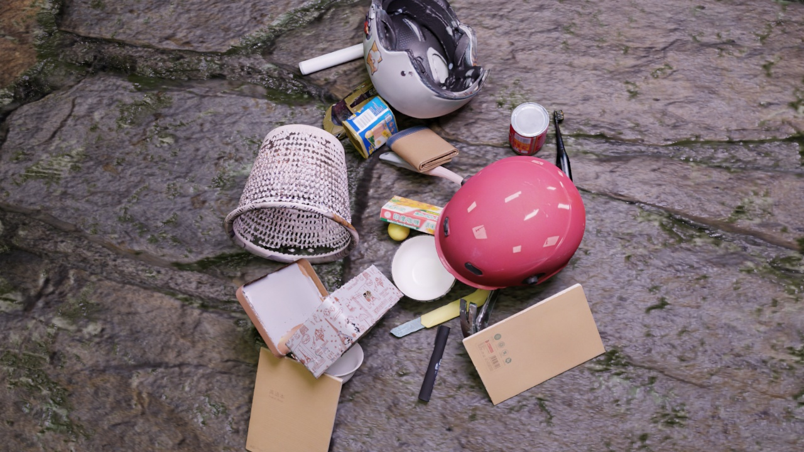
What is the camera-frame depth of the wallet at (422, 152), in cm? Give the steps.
Opposite edges: (386, 143), (458, 153)
Real span across the line of sight ≈ 13.3 cm
Span in the image = sqrt((458 - 386)^2 + (153 - 143)^2) = 73 px
Focal length ≈ 580 px
Distance from the camera = focal length * real span / span in the image = 580 * 13.3 / 73 = 105.7 cm
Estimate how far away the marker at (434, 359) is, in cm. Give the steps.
Opposite edges: (445, 325), (423, 401)
Real span across the line of sight ≈ 13.6 cm
Span in the image = sqrt((445 - 423)^2 + (401 - 325)^2) = 79 px
Distance from the camera = focal length * real span / span in the image = 580 * 13.6 / 79 = 99.8 cm
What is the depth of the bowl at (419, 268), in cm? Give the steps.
Opposite edges: (405, 240), (435, 299)
Real span across the line of sight ≈ 11.7 cm
Span in the image = sqrt((435 - 405)^2 + (299 - 240)^2) = 66 px
Distance from the camera = focal length * real span / span in the image = 580 * 11.7 / 66 = 102.8 cm
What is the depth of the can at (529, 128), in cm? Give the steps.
Opposite edges: (529, 101), (529, 155)
Real span across the line of sight ≈ 9.7 cm
Span in the image = 155 - 101 = 54 px
Distance from the camera = focal length * real span / span in the image = 580 * 9.7 / 54 = 104.2 cm
